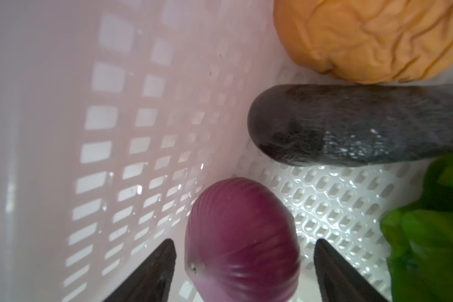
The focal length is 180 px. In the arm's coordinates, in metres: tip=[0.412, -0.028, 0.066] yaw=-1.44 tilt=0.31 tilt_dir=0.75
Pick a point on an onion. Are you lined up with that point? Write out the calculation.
Onion: pixel (241, 242)
Going straight down, the gripper lands at: (242, 252)
Gap right in the picture ≈ 0.002 m
Gap up in the picture ≈ 0.013 m
Picture right, in the arm's axes = (cos(yaw), sin(yaw)) = (cos(-1.44), sin(-1.44)) = (0.130, -0.991)
Picture up, in the arm's axes = (-sin(yaw), cos(yaw)) = (0.991, 0.130)
Move = gap right × picture right + gap up × picture up = 0.002 × (0.130, -0.991) + 0.013 × (0.991, 0.130) = (0.013, 0.000) m
Goal = tip + move = (0.412, -0.028) + (0.013, 0.000) = (0.425, -0.028) m
Length of the move = √(0.013² + 0.000²) = 0.013 m
Lined up (within 0.02 m)? 0.013 < 0.02, so yes
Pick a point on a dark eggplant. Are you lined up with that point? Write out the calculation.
Dark eggplant: pixel (354, 126)
Going straight down, the gripper lands at: (242, 252)
Gap right in the picture ≈ 0.048 m
Gap up in the picture ≈ 0.062 m
Picture right, in the arm's axes = (cos(yaw), sin(yaw)) = (cos(-1.44), sin(-1.44)) = (0.130, -0.991)
Picture up, in the arm's axes = (-sin(yaw), cos(yaw)) = (0.991, 0.130)
Move = gap right × picture right + gap up × picture up = 0.048 × (0.130, -0.991) + 0.062 × (0.991, 0.130) = (0.068, -0.040) m
Goal = tip + move = (0.412, -0.028) + (0.068, -0.040) = (0.480, -0.068) m
Length of the move = √(0.068² + (-0.040)²) = 0.079 m
Lined up (within 0.02 m)? 0.079 ≥ 0.02, so no
